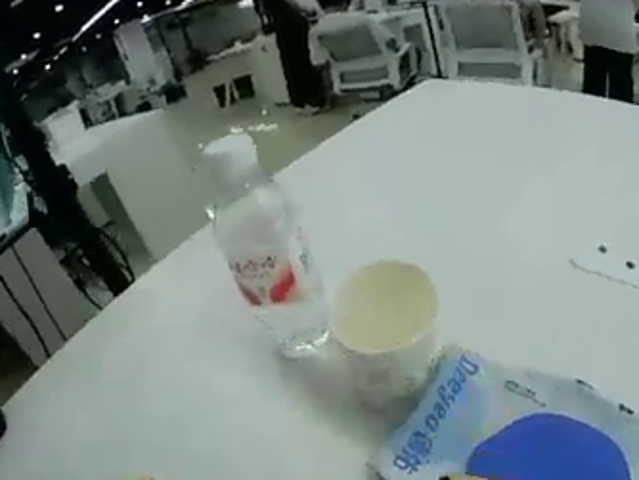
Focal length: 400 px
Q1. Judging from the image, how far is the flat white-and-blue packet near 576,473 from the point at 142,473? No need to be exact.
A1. Roughly 11 in

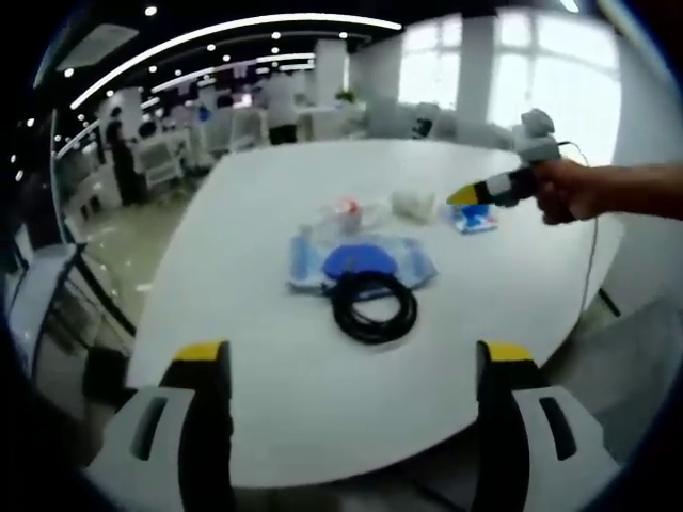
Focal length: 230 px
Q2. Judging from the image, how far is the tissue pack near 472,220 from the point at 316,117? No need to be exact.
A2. Roughly 115 in

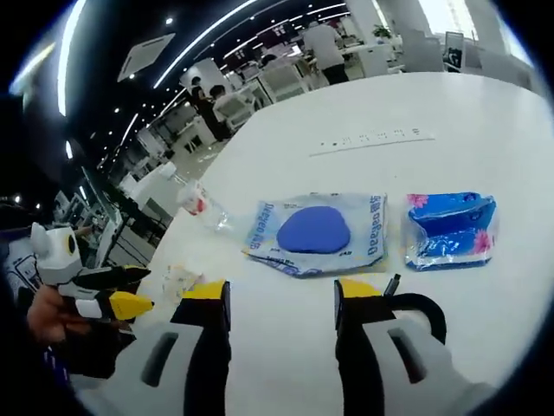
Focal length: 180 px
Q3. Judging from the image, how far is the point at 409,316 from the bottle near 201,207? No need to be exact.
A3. Roughly 14 in

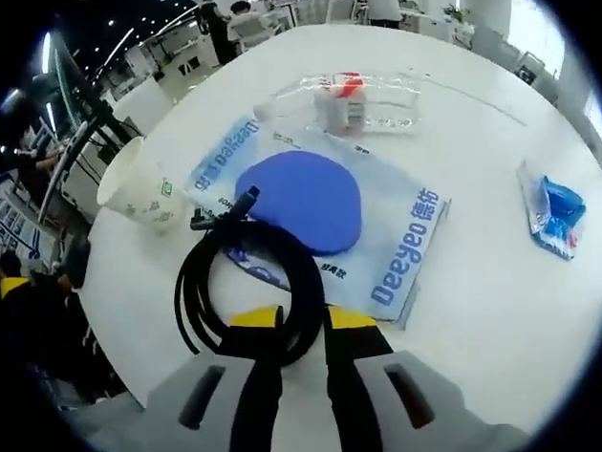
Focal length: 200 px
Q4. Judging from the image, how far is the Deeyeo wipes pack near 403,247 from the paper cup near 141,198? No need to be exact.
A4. Roughly 8 in

